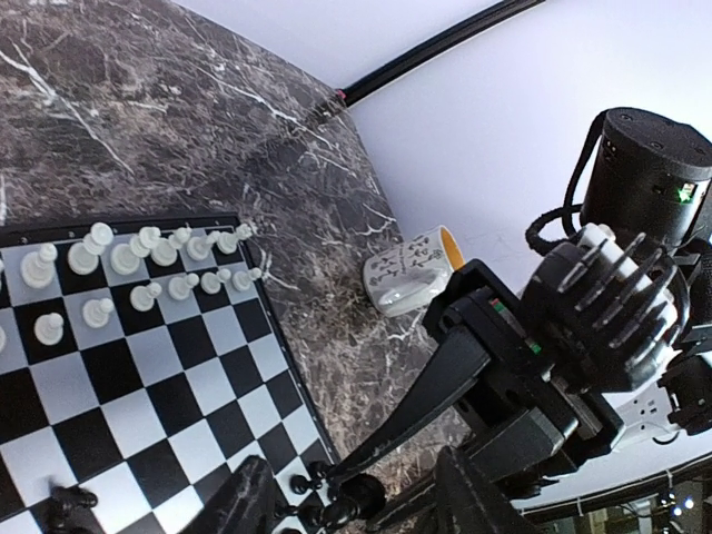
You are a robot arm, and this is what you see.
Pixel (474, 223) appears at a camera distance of 71cm.
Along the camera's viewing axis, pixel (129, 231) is 22cm out.
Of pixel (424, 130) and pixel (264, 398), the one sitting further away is pixel (424, 130).
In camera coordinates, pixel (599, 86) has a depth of 56cm.
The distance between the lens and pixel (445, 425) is 55cm.
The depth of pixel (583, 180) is 60cm.
